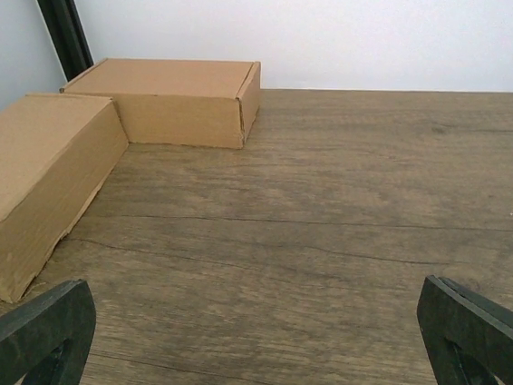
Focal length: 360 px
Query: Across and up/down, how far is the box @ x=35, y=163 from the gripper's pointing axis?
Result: You'd move 153 millimeters to the left and 27 millimeters down.
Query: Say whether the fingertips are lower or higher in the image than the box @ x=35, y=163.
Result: The fingertips are lower in the image.
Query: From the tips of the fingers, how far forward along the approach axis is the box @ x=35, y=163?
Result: Roughly 154 millimeters.
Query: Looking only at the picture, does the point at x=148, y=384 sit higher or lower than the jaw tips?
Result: In the picture, the point at x=148, y=384 appears lower than the jaw tips.
